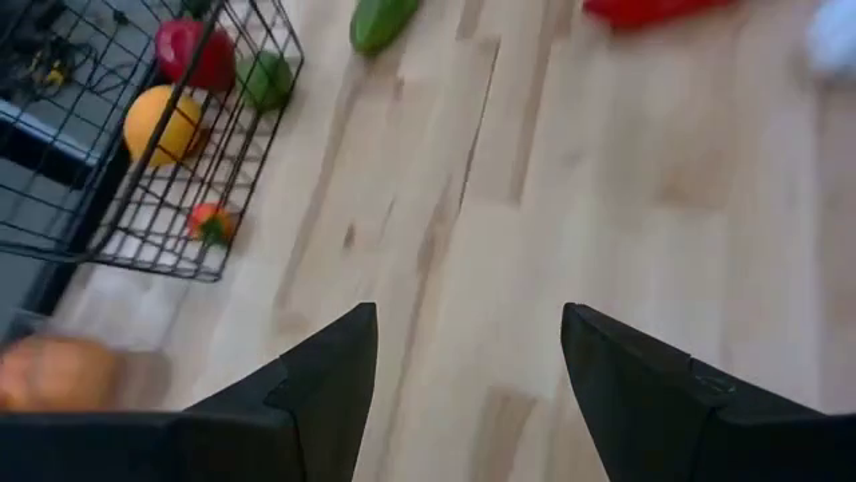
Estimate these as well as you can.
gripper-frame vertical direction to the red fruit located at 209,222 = down
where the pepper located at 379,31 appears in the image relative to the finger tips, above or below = above
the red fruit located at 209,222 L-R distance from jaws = left 19.6 centimetres
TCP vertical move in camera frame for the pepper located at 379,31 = up
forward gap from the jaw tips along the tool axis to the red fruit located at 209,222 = 24.6 centimetres
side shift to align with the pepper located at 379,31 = left 5.9 centimetres
